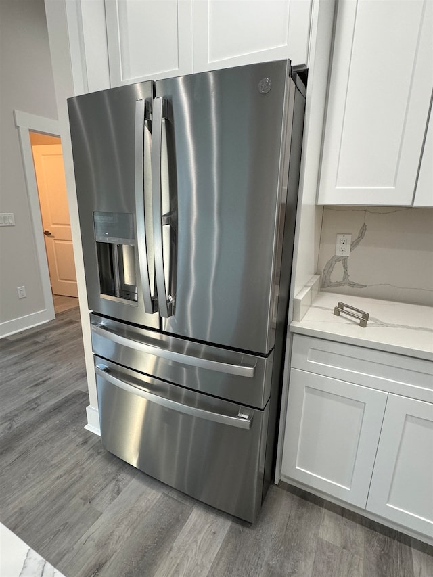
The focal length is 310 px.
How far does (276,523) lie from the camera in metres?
1.47

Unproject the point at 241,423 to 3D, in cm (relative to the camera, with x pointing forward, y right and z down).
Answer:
(127, 10, 54)

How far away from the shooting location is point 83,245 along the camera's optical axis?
58.8 inches

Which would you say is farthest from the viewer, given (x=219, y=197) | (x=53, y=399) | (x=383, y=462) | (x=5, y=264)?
(x=5, y=264)

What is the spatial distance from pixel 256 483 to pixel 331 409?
456 mm

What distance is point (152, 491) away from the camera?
1.63 meters

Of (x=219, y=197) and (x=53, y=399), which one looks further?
(x=53, y=399)

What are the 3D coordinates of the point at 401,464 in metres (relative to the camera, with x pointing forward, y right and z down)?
(1.29, 0.75, 0.72)

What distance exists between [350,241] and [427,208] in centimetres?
39

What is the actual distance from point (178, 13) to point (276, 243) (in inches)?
40.5

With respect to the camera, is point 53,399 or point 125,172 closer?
point 125,172

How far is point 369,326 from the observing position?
53.8 inches

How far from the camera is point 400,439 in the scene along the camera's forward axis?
1.26 metres

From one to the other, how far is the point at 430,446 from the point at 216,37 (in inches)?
70.7

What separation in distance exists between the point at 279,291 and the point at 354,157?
668 millimetres

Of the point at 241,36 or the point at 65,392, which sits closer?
the point at 241,36

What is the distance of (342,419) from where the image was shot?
1366 mm

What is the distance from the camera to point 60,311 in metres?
4.13

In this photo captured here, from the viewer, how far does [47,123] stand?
134 inches

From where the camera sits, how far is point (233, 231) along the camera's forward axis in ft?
3.67

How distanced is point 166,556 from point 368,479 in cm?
92

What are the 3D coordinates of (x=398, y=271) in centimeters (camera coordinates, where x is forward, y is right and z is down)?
(168, 97, -9)

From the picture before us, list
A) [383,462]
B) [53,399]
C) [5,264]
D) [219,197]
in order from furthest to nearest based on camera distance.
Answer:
[5,264], [53,399], [383,462], [219,197]
